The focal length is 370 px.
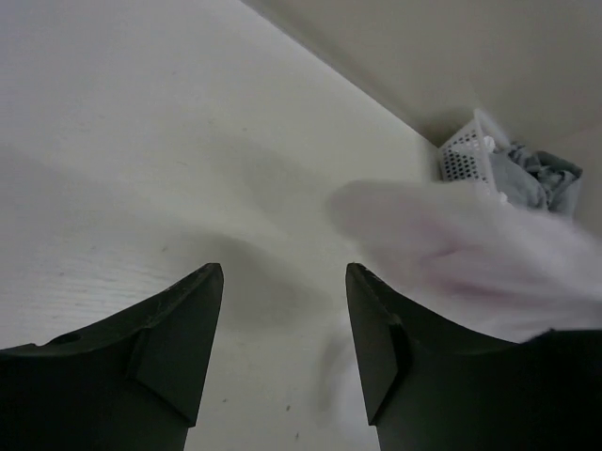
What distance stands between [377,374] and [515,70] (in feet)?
2.33

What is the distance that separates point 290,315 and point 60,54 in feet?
1.02

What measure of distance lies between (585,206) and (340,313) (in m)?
0.64

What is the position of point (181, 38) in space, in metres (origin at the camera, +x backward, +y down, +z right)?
(-0.390, -0.207, -0.121)

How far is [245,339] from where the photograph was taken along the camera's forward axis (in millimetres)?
336

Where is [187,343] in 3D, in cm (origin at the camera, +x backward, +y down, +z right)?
(-10.7, 3.3, -3.1)

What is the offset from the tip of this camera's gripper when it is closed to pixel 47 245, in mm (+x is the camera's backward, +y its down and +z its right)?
(-104, -6, -167)

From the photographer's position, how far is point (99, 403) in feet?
0.20

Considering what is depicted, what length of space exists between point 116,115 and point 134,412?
305 millimetres

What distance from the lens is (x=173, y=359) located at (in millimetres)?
95

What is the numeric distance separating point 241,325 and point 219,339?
26mm

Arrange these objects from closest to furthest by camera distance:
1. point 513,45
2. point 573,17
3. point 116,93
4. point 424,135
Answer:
point 116,93
point 573,17
point 513,45
point 424,135

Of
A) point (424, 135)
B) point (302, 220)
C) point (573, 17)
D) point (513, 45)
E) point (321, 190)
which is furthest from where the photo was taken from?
point (424, 135)

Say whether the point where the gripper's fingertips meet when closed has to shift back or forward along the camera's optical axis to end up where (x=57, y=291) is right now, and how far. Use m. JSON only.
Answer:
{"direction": "forward", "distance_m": 0.100}

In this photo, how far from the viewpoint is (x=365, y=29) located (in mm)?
556

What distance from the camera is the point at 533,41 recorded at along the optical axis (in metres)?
0.56

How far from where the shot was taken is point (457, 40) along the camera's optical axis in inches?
22.43

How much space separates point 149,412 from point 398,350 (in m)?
0.06

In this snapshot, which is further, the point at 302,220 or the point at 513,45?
the point at 513,45

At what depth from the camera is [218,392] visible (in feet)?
1.00

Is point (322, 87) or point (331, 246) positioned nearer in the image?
point (331, 246)

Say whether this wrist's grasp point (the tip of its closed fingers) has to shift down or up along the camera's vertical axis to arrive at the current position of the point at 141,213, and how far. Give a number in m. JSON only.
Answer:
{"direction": "up", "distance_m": 0.031}

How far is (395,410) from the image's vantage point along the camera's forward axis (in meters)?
0.08

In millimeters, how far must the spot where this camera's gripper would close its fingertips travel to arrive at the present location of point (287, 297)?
242

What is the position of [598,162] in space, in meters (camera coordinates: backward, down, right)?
(-0.735, -0.139, 0.618)

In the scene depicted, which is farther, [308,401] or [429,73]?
[429,73]

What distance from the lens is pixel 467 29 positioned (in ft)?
1.80
